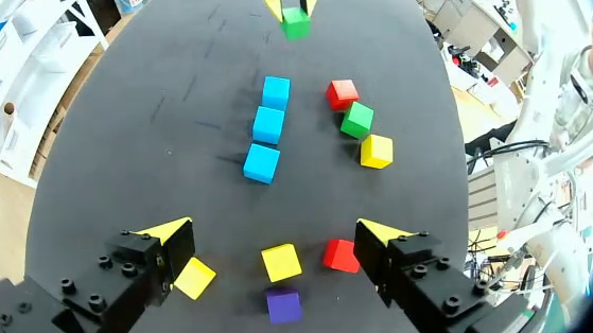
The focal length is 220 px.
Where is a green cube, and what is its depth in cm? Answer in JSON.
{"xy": [355, 125], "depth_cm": 25.5}
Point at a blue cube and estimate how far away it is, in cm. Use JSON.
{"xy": [261, 159], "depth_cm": 22.5}
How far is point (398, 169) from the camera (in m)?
0.266
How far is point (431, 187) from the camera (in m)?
0.259
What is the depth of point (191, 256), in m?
0.097
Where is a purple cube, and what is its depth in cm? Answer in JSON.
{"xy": [282, 300], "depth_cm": 16.9}
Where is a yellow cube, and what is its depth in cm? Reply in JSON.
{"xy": [280, 260], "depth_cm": 18.6}
